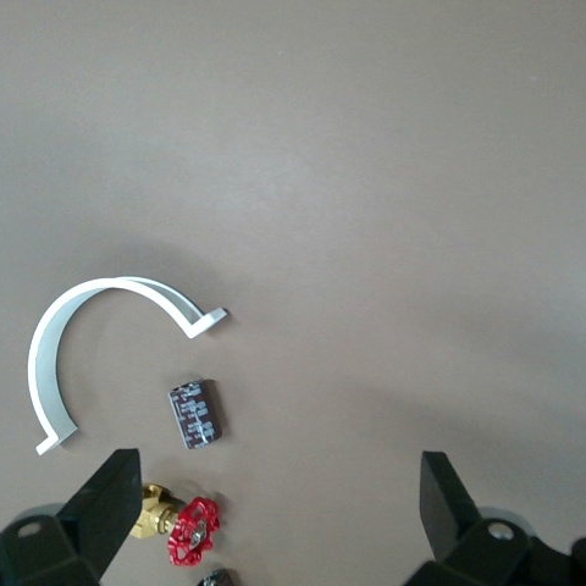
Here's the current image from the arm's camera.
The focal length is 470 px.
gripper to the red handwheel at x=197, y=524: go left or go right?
left
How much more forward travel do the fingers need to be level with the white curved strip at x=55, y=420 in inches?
8.8
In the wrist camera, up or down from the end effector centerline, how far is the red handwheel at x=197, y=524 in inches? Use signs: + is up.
-5.0
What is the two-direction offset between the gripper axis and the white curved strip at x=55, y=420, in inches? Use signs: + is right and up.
(-8.0, -2.4)
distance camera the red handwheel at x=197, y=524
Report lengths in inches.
14.1
